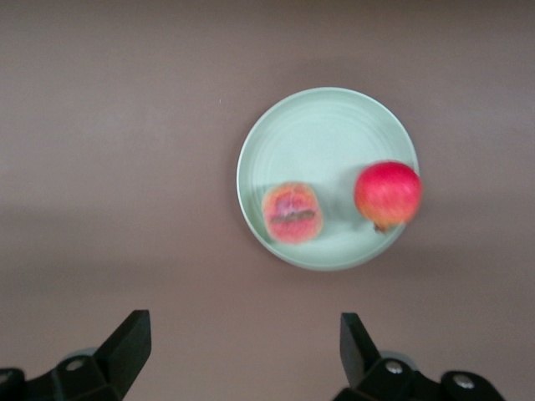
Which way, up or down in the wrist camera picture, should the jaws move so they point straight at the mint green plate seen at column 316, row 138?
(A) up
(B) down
A
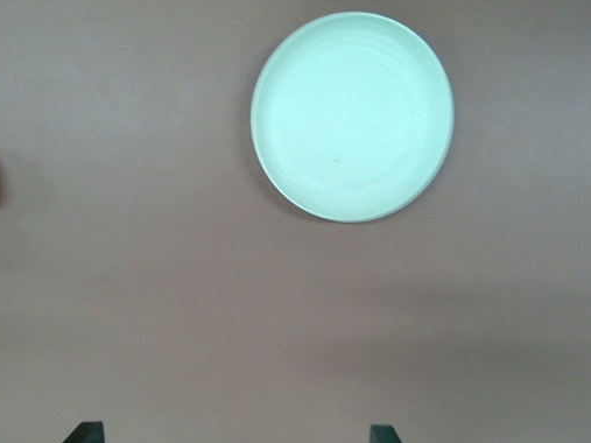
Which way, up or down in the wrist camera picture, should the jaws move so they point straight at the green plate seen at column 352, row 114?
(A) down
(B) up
B
